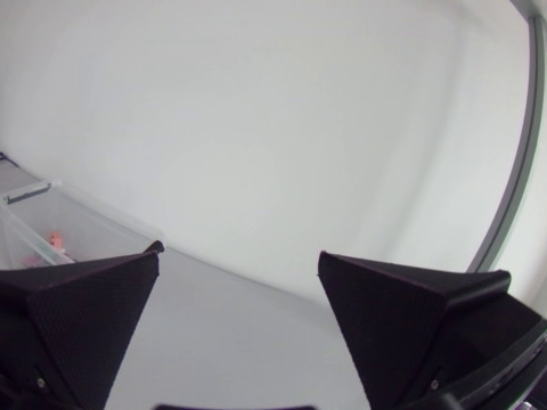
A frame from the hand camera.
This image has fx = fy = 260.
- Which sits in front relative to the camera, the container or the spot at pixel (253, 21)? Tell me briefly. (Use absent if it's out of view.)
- Should be the container.
